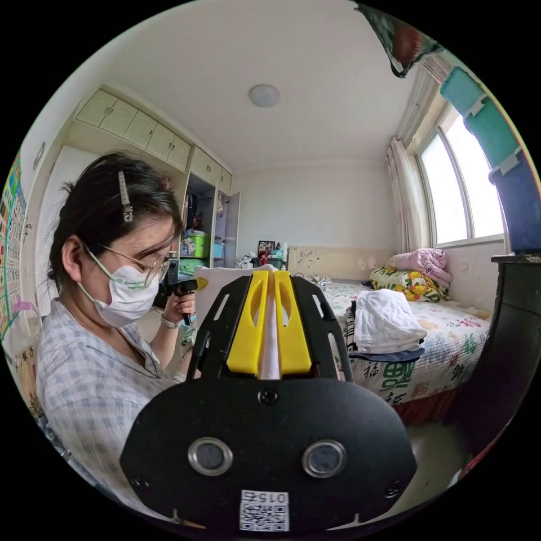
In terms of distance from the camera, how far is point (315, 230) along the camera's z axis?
3622mm

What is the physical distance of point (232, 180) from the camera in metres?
4.307

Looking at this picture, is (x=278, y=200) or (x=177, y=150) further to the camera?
(x=278, y=200)

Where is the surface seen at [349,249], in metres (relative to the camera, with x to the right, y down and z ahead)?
(1.846, -0.542, 3.362)

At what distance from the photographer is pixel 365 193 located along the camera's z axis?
318.1cm

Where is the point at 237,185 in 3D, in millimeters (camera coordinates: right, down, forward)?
(-929, -2615, 4240)

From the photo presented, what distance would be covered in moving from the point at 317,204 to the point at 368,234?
1.405 metres

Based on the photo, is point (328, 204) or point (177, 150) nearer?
point (177, 150)

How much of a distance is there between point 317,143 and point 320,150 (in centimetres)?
27.0

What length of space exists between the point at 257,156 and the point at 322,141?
1.753 m

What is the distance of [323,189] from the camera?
353.2cm

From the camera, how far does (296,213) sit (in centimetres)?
375.2

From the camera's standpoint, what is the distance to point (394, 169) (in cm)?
239.3

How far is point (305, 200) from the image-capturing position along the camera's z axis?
3678 millimetres

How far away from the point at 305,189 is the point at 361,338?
12.945 ft

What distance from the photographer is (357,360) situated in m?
0.611

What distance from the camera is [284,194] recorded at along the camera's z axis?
12.578 feet

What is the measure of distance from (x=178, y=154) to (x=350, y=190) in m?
4.047

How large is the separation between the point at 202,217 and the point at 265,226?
5.501 ft

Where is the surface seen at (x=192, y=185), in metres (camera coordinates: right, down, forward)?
(-1.856, -2.128, 3.256)
